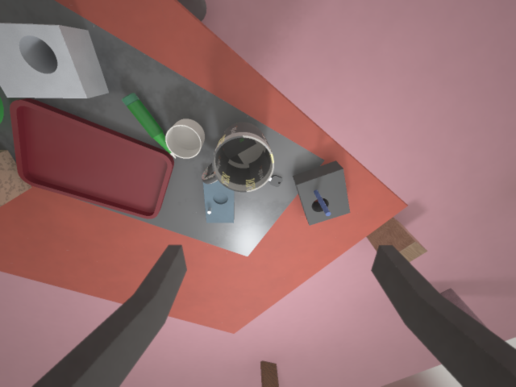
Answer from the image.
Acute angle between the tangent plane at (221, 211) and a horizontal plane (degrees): 0
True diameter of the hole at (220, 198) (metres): 0.024
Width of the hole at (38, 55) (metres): 0.031
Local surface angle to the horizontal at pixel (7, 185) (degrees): 90
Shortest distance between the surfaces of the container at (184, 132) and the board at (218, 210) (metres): 0.041
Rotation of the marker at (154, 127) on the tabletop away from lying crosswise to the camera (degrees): 64
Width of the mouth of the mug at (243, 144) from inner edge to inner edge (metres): 0.068
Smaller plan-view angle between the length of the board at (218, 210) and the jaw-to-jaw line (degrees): 86
